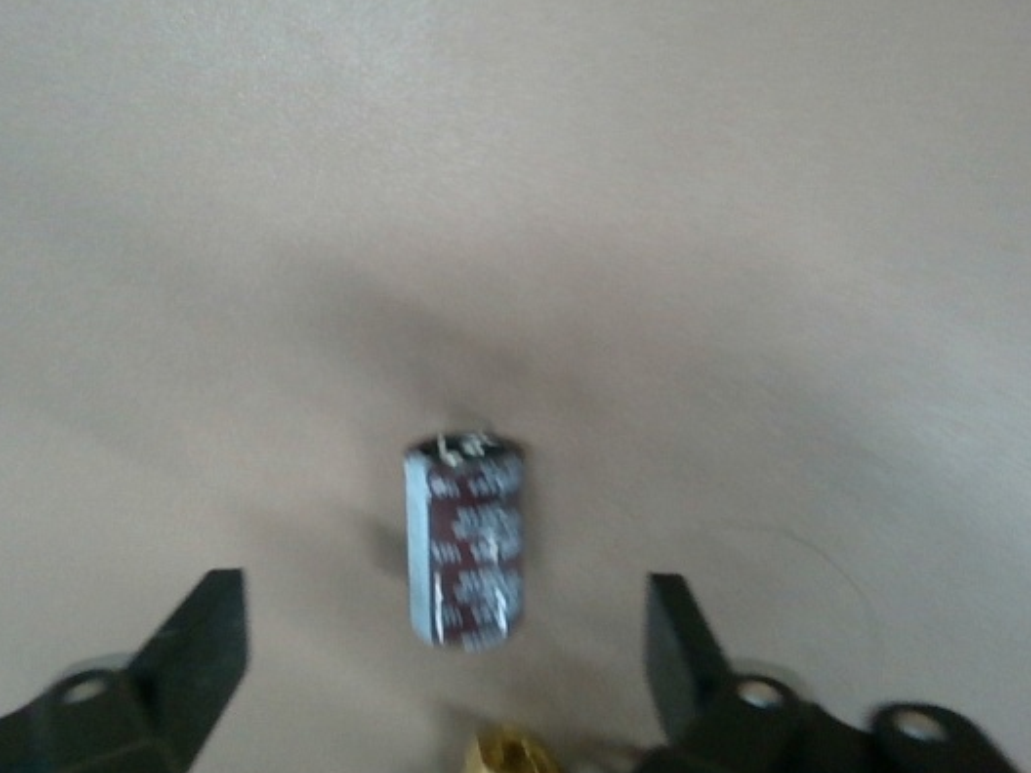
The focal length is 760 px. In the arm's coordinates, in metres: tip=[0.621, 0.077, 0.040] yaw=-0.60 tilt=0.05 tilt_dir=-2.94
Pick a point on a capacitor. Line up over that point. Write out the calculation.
Capacitor: at (461, 477)
Spot straight below the gripper: (452, 581)
Offset right in the picture ≈ 0.003 m
Offset up in the picture ≈ 0.026 m
Picture right, in the arm's axes = (cos(yaw), sin(yaw)) = (cos(-0.60), sin(-0.60)) = (0.825, -0.565)
Picture up, in the arm's axes = (-sin(yaw), cos(yaw)) = (0.565, 0.825)
Move = offset right × picture right + offset up × picture up = 0.003 × (0.825, -0.565) + 0.026 × (0.565, 0.825) = (0.017, 0.020) m
Goal = tip + move = (0.621, 0.077) + (0.017, 0.020) = (0.638, 0.097) m
Length of the move = √(0.017² + 0.020²) = 0.026 m
Lined up already (within 0.02 m)? 0.026 ≥ 0.02, so no
